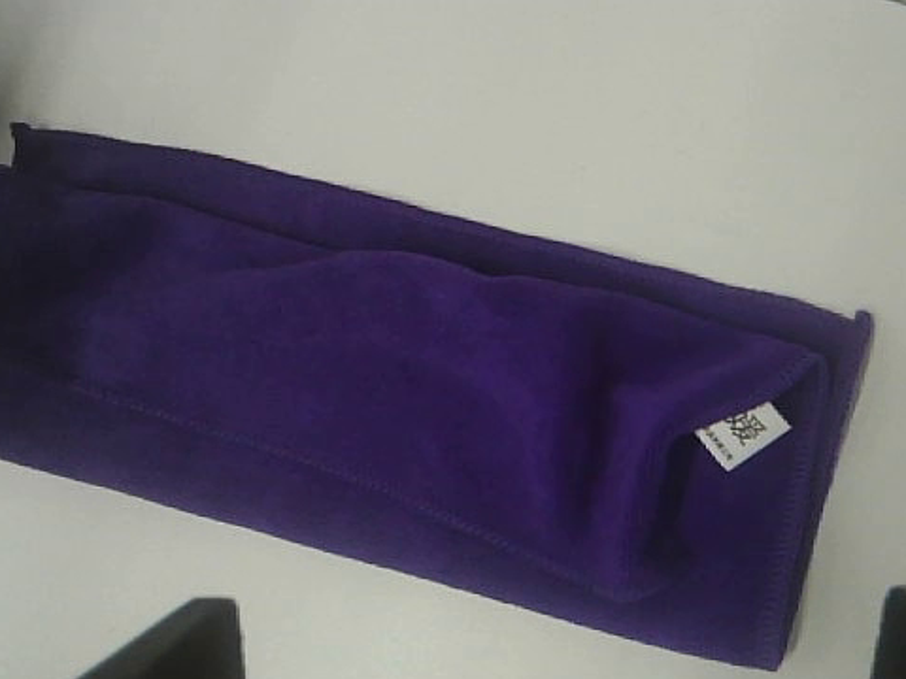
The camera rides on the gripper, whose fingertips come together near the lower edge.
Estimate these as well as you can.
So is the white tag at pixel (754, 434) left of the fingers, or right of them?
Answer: Right for the white tag at pixel (754, 434).
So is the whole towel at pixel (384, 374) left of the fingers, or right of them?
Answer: Left for the whole towel at pixel (384, 374).
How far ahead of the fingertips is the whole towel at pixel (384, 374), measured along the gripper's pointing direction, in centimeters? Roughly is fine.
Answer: 20 centimeters forward.
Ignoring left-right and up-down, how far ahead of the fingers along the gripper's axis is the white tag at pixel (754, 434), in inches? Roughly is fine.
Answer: 7 inches from the fingertips.
